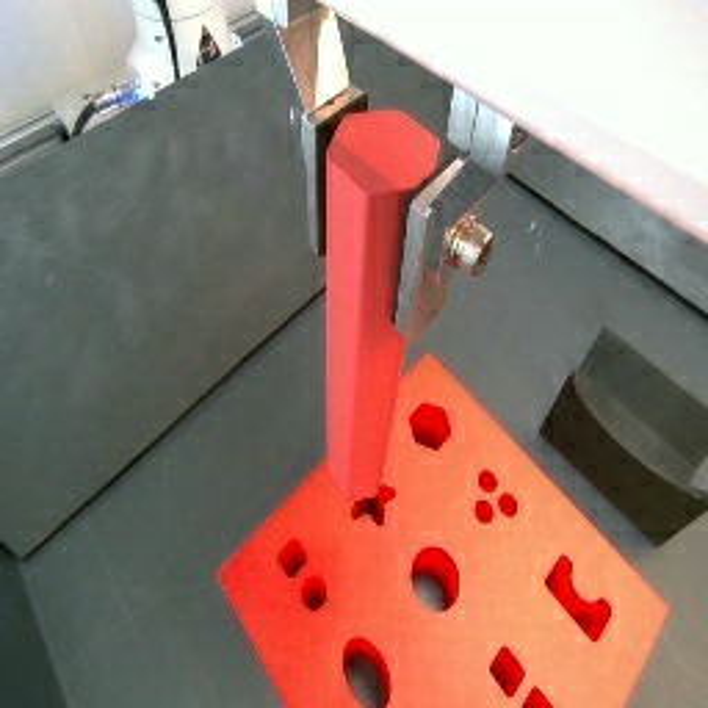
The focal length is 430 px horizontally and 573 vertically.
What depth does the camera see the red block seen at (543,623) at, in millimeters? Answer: 301 millimeters from the camera.
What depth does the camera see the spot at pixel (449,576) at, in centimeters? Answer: Roughly 33.7 centimeters from the viewpoint.
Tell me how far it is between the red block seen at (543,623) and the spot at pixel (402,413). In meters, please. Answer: Estimated: 0.157 meters.
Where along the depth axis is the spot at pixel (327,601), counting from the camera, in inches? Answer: It's roughly 12.2 inches from the lens.
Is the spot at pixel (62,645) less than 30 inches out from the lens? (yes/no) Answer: yes
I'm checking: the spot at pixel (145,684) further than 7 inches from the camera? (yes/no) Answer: yes
